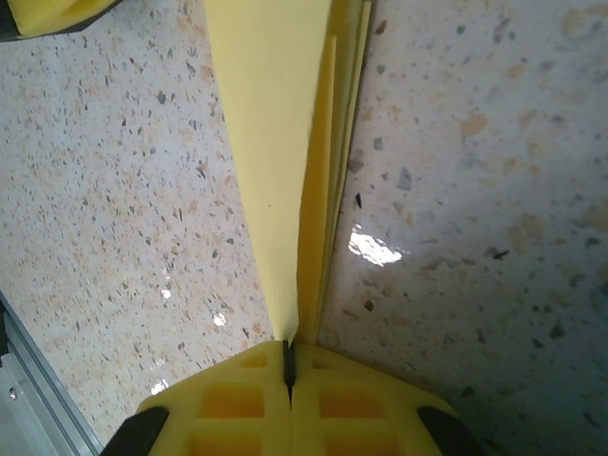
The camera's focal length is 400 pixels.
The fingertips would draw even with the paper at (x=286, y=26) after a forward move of 1.0 centimetres.
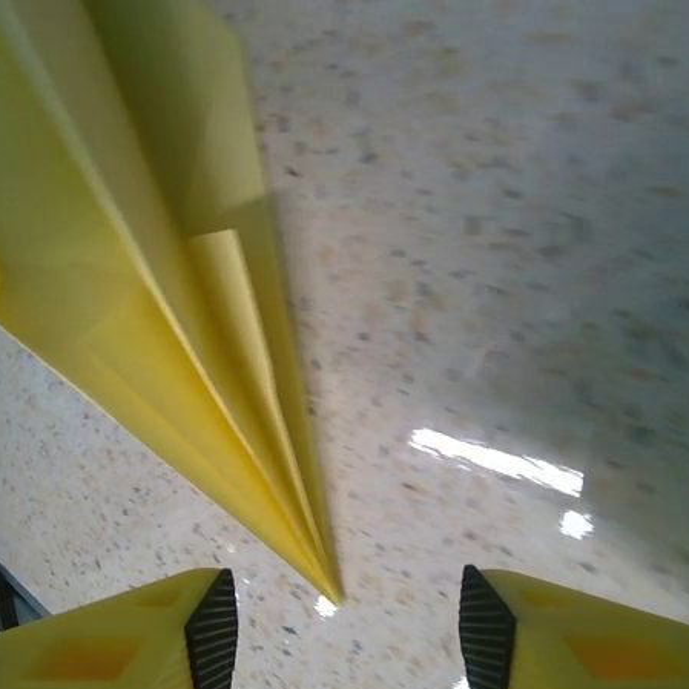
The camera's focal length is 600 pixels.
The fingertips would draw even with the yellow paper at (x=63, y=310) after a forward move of 6.4 centimetres.
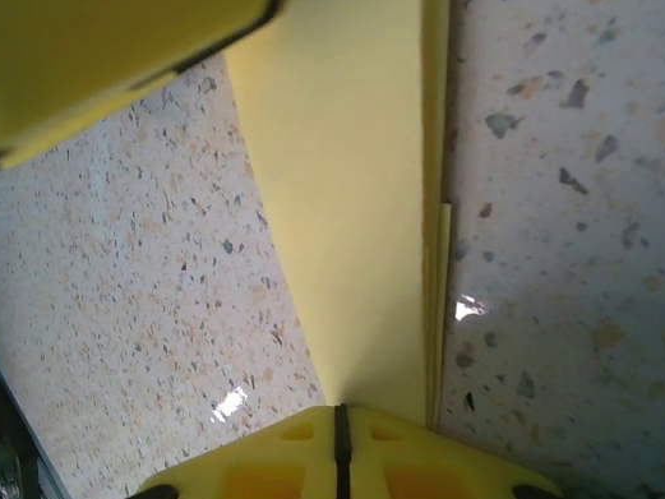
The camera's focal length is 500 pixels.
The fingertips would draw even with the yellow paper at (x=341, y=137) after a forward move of 1.1 centimetres.
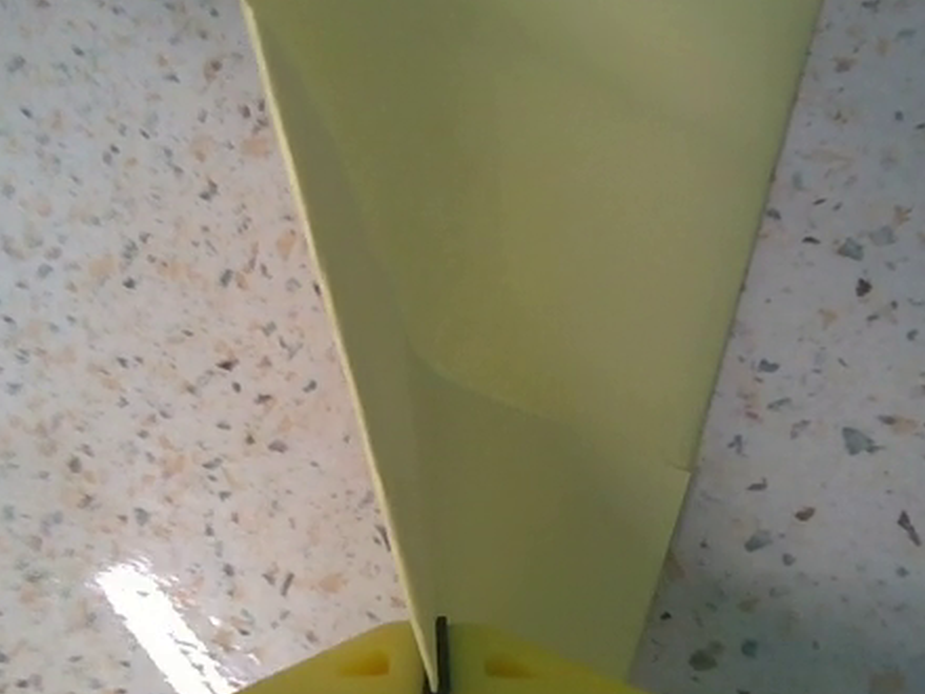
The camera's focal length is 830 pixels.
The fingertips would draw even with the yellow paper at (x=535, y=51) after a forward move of 7.5 centimetres.
